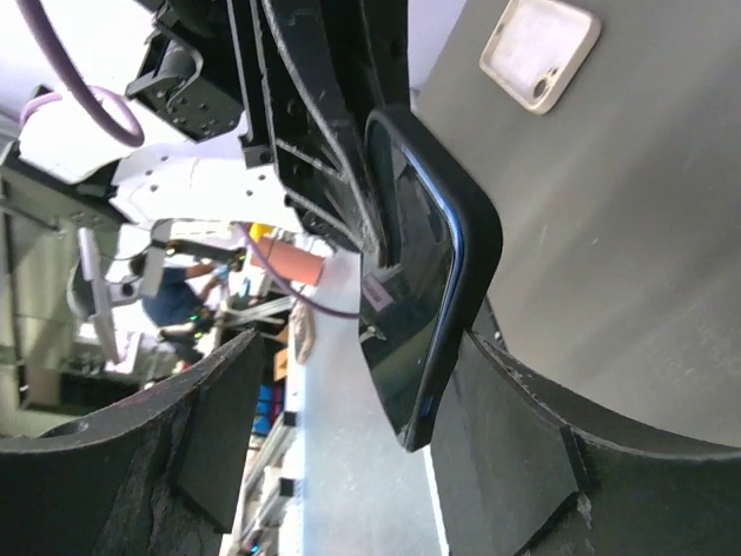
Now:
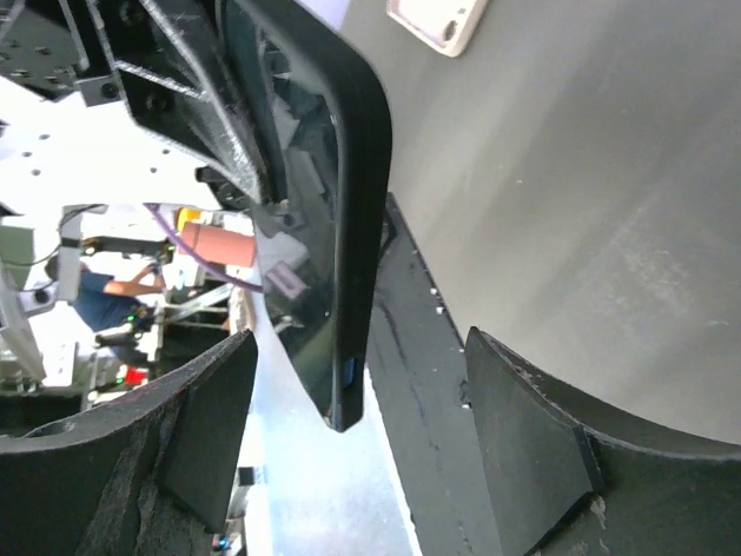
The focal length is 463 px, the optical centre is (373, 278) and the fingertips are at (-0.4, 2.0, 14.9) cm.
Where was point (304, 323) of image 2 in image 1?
[386, 336]
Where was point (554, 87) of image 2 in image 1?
[637, 154]
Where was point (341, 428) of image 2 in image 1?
[411, 447]
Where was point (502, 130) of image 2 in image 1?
[581, 188]
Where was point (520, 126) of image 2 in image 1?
[599, 187]
